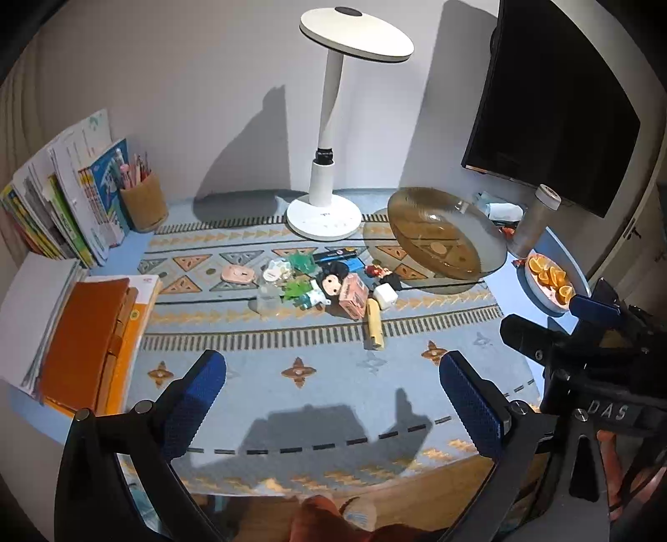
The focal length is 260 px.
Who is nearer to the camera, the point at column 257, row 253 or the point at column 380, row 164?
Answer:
point at column 257, row 253
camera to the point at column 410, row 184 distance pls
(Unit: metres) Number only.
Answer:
0.617
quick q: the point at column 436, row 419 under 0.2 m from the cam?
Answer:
No
